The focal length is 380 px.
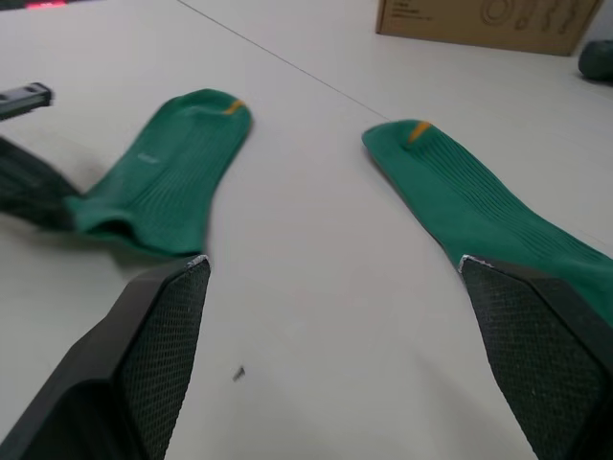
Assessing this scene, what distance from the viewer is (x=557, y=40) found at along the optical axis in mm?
509

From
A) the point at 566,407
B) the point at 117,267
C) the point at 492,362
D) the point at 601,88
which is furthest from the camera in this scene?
the point at 601,88

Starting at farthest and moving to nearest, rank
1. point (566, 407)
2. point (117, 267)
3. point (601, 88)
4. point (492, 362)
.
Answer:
point (601, 88) → point (117, 267) → point (492, 362) → point (566, 407)

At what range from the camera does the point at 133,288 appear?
0.07 m

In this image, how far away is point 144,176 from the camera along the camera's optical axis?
0.26m

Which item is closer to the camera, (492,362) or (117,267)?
(492,362)

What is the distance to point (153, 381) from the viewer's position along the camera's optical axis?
2.56 inches

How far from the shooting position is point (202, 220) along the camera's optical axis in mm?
240

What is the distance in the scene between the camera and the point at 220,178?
0.28 meters

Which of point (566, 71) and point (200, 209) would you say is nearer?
point (200, 209)

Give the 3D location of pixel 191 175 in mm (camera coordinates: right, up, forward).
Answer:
(-82, 37, 270)

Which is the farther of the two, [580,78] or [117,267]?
[580,78]

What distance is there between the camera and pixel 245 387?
139mm

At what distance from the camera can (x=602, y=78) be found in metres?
0.45

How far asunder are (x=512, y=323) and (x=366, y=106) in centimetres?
32.9

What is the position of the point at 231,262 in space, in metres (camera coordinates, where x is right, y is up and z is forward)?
(-0.043, -0.020, 0.220)

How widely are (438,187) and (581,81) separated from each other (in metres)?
0.36

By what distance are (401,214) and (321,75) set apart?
23.7cm

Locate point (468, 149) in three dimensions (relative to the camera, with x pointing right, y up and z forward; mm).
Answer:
(145, 69, 329)

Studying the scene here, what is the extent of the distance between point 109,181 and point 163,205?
0.05 meters

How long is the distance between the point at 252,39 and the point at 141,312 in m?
0.51

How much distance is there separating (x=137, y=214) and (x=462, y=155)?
244mm

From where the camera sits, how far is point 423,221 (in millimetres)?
253
